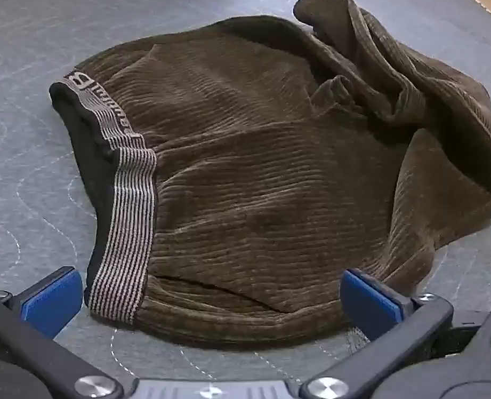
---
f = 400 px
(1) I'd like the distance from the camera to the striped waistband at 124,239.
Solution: 12.7 inches
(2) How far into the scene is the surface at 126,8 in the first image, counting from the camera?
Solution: 24.0 inches
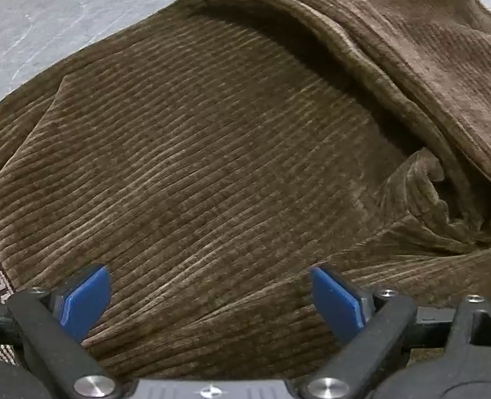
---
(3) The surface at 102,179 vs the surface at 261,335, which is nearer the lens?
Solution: The surface at 261,335
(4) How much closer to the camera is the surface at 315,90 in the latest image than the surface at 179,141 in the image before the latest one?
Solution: 5.1 inches
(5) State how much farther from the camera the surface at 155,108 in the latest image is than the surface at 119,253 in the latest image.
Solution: 1.6 inches
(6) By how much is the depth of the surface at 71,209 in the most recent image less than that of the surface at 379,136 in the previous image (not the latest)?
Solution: 9.7 inches
